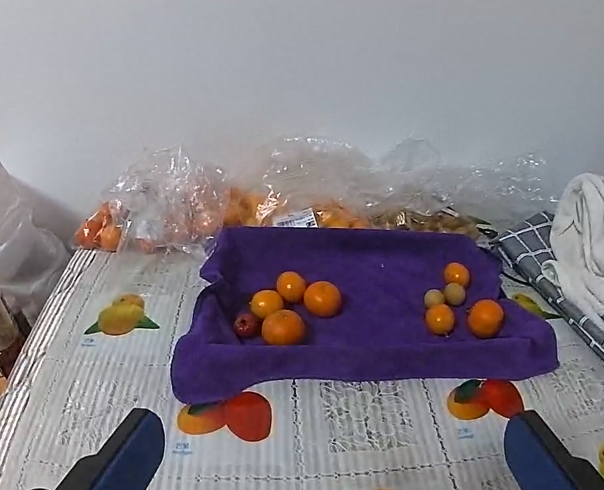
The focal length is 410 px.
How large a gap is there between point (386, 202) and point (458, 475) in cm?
38.7

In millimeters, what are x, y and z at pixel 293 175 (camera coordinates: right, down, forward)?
(-12, -97, 565)

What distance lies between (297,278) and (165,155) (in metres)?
0.265

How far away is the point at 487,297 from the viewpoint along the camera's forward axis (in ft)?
1.458

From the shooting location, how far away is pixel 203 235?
0.517 metres

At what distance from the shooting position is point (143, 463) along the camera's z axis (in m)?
0.089

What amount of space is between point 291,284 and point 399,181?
24.2cm

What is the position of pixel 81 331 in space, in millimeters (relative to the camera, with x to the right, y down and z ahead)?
(-247, 88, 403)

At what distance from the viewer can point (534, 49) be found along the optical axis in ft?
1.733

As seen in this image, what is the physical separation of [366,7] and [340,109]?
0.161m

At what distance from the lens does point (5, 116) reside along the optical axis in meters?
0.541

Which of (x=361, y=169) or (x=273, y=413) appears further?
(x=361, y=169)

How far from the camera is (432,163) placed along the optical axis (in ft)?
1.842

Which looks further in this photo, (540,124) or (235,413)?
(540,124)

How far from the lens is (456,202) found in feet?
1.721

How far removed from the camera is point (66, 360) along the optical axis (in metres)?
0.366

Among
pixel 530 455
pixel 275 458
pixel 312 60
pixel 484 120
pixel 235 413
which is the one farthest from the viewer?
pixel 484 120
